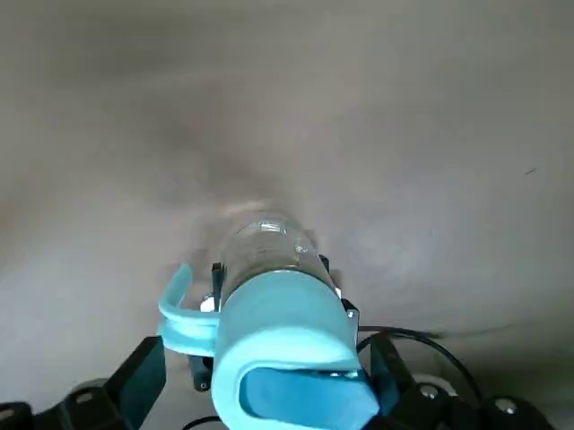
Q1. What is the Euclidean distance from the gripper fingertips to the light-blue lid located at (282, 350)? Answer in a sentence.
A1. From the end effector fingertips to the light-blue lid located at (282, 350) it is 0.027m.

